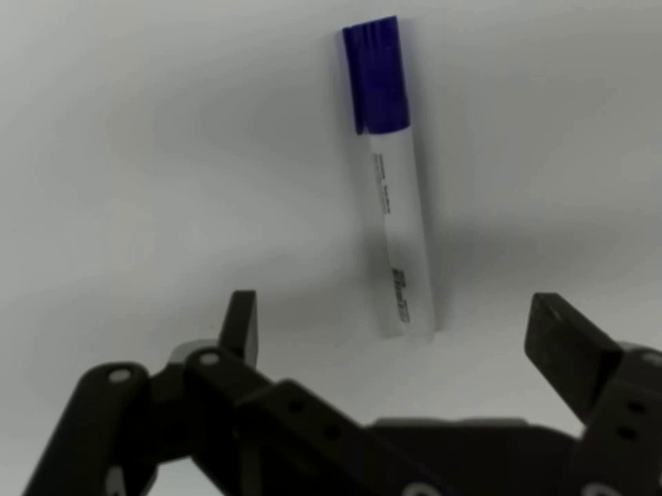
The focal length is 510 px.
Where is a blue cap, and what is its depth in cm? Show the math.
Position in the image: (369, 36)
Edges: (350, 80), (403, 73)
Size in the image = √((403 − 350)² + (80 − 73)²) = 53 px
Physical size ≈ 1.9 cm
Distance from the camera = focal length × physical size ÷ size in the image = 510 × 1.9 ÷ 53 = 18.3 cm
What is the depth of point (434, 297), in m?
0.223
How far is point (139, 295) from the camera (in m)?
0.222
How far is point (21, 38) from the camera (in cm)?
18.0
